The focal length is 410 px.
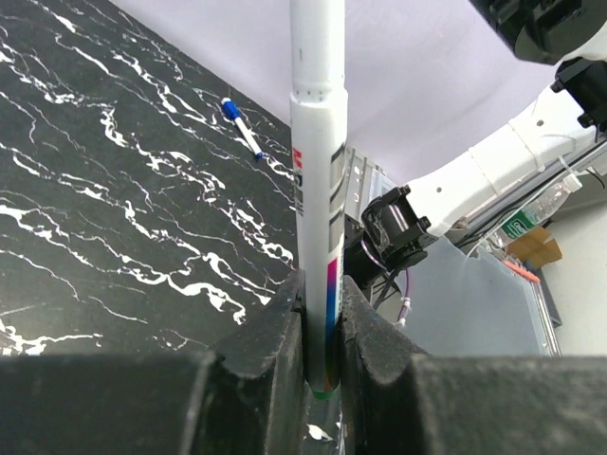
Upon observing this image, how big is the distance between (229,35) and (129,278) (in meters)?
0.459

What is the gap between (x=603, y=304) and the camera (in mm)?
2194

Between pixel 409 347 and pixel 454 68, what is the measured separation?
672mm

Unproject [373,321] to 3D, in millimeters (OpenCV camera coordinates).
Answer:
(16, 22, 93)

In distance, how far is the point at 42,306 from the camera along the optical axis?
0.340m

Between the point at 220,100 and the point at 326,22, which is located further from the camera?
the point at 220,100

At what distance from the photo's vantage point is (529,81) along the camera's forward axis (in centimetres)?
64.2

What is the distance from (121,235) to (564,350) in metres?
2.587

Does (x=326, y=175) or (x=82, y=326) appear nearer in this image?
(x=326, y=175)

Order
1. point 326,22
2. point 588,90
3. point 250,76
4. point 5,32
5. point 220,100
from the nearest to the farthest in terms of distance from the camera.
point 326,22 → point 588,90 → point 5,32 → point 220,100 → point 250,76

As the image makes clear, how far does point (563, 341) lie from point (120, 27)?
2629 millimetres

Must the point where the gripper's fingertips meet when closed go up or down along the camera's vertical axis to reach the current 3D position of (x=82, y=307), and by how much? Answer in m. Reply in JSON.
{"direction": "down", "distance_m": 0.049}

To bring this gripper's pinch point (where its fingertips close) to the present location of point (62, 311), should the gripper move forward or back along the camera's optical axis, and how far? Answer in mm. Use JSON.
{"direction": "forward", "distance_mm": 197}

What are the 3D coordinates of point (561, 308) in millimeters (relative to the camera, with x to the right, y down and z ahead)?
(1584, 497, 2394)

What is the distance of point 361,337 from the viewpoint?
0.277 ft

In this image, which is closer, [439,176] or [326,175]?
[326,175]

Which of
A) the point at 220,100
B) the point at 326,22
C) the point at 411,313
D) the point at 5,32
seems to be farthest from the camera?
the point at 220,100

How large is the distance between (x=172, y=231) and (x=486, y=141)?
35.8 centimetres

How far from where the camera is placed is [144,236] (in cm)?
42.9

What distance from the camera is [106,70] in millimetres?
536

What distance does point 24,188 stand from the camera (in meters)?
0.389

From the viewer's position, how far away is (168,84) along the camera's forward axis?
590mm

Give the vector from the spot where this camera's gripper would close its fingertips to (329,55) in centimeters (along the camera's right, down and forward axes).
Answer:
(-0.3, -4.7, -8.3)

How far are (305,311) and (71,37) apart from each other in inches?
22.97

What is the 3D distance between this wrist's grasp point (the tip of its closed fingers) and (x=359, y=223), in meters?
0.518

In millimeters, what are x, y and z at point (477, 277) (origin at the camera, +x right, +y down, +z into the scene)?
(344, 98, 788)

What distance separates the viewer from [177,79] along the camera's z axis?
2.000ft
